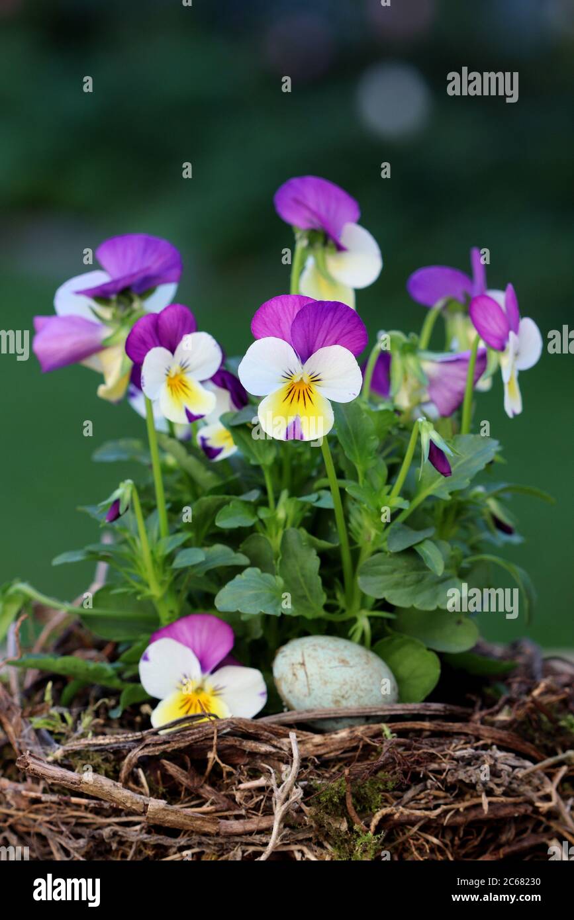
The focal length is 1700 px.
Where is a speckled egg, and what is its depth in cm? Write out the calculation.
Location: (331, 677)
Endpoints: (273, 666), (397, 690)
Span in the image = √((397 − 273)² + (690 − 666)²) = 126 px
Actual span ≈ 3.1 cm
Depth = focal length × actual span / span in the image = 1700 × 3.1 / 126 = 41.8 cm
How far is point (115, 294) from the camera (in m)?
0.43
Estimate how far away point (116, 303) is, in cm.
43.4
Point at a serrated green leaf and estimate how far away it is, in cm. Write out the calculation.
Location: (301, 576)
Endpoints: (290, 527), (311, 618)
Span in the image = √((311 − 290)² + (618 − 527)²) = 93 px
Actual span ≈ 2.3 cm
Depth = focal length × actual span / span in the image = 1700 × 2.3 / 93 = 42.0 cm
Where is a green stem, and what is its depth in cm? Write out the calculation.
Location: (339, 521)
Endpoints: (325, 437), (351, 604)
Span in the image = √((351 − 325)² + (604 − 437)²) = 169 px
Actual span ≈ 4.1 cm
Depth = focal length × actual span / span in the image = 1700 × 4.1 / 169 = 41.2 cm
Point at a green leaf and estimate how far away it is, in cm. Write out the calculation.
Location: (73, 669)
Endpoints: (10, 662), (125, 682)
Span in the image = √((125 − 10)² + (682 − 662)²) = 117 px
Actual span ≈ 3.0 cm
Depth = focal length × actual span / span in the image = 1700 × 3.0 / 117 = 43.6 cm
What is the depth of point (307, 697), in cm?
41.6
